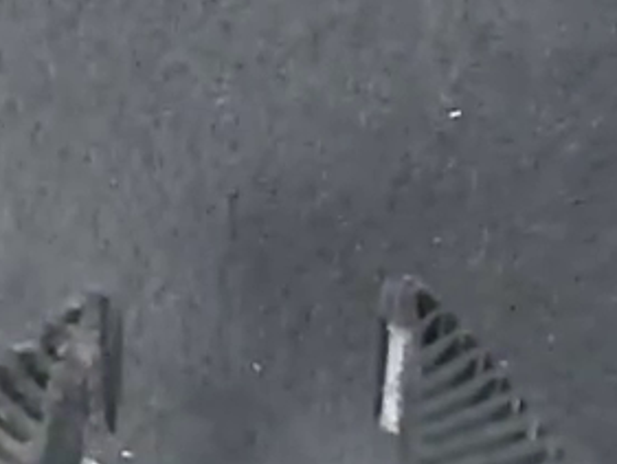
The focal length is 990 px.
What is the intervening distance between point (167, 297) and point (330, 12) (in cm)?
5.0

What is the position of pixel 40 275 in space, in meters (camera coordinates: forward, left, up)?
(0.150, 0.041, -0.007)

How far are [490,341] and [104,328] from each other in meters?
0.067

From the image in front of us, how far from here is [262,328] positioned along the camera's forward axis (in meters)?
0.156

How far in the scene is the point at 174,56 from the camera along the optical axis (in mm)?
147

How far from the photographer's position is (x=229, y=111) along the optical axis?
149 mm

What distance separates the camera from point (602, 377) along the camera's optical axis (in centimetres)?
16.3

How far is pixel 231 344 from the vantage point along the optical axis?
15.6 cm

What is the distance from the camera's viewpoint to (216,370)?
0.514 ft

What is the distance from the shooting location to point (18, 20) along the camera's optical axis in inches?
5.63

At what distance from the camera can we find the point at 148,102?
14.7 cm

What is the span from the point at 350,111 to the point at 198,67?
0.078 feet

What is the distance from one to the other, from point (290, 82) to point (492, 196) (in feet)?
0.118

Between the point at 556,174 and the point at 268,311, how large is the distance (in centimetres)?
4.9

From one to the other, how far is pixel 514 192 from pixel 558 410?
0.036 m

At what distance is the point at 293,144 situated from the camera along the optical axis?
0.151m

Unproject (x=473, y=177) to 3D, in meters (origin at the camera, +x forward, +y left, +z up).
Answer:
(0.156, -0.025, 0.008)

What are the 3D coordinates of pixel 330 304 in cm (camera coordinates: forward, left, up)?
(15.6, -0.3, -1.1)
